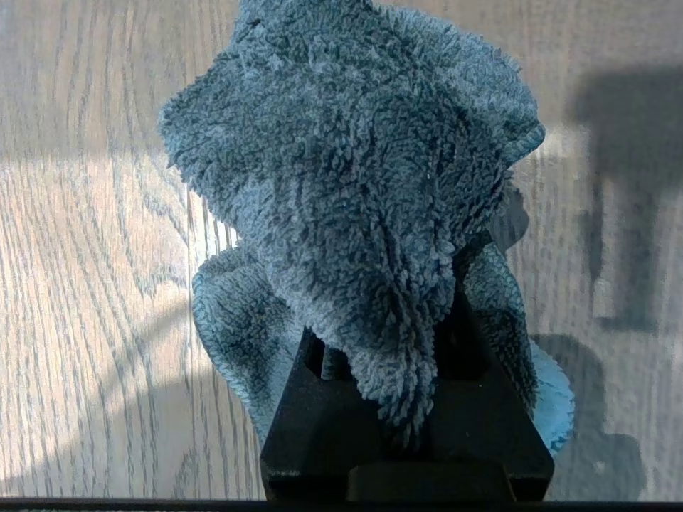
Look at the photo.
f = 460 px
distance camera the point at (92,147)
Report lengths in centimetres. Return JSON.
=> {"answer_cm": 20.6}
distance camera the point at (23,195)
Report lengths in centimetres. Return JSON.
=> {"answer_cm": 21.1}
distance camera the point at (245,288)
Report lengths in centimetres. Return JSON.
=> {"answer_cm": 12.3}
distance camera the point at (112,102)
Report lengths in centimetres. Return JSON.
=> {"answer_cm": 20.6}
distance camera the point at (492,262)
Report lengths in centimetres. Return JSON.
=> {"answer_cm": 12.1}
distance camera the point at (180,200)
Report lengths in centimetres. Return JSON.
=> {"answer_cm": 20.4}
